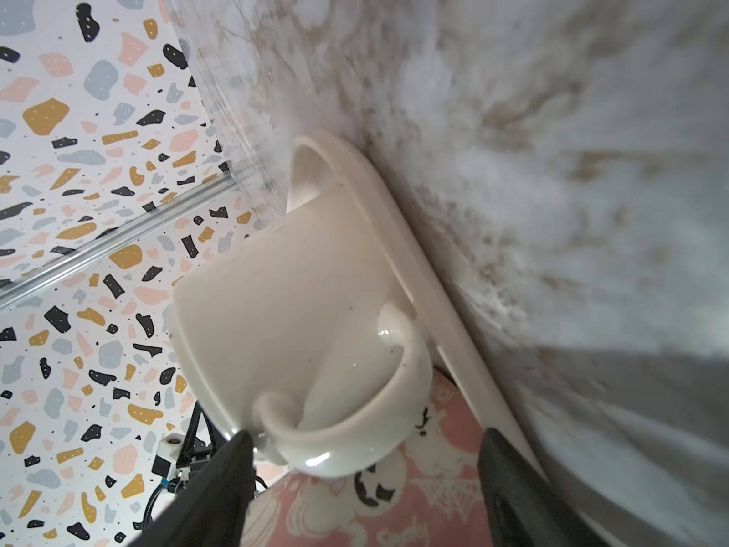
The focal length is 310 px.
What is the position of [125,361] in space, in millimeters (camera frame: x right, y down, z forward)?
(-568, 194, 732)

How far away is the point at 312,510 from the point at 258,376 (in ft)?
0.169

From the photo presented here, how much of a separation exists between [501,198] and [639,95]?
0.028 metres

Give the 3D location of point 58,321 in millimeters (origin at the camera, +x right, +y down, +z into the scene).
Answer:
(-694, 101, 700)

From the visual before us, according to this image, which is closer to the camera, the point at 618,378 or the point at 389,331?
the point at 618,378

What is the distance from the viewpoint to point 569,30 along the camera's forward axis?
0.040m

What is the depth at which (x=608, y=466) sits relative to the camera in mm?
81

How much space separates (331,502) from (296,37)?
0.497ft

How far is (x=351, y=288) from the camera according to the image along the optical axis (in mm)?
101

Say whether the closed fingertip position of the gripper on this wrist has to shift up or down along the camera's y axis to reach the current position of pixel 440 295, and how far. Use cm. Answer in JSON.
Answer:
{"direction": "up", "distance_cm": 4.4}

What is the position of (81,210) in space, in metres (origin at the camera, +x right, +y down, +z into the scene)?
(-0.540, -0.112, 0.588)

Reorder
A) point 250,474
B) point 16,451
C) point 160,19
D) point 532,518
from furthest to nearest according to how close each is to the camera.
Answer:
point 16,451 > point 160,19 > point 250,474 > point 532,518

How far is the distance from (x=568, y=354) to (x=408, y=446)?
6.7cm

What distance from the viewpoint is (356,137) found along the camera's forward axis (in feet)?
0.345

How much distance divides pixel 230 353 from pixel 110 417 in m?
0.884

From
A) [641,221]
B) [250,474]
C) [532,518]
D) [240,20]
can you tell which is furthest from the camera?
[240,20]

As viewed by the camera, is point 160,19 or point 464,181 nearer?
point 464,181

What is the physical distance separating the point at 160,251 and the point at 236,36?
738mm

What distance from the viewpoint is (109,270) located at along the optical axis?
72.8 cm

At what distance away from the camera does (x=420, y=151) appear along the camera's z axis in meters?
0.080

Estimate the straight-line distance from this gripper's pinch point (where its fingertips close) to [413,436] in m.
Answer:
0.028

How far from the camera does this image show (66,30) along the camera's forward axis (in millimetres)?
322

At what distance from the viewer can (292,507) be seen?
11.1cm

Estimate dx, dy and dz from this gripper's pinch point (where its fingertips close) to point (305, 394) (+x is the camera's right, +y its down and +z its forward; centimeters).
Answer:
(-2.0, -1.5, 0.1)

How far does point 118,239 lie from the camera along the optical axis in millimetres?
718

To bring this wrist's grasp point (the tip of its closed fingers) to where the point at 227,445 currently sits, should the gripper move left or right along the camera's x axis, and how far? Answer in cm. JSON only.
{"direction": "left", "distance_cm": 4.0}

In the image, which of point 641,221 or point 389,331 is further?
point 389,331
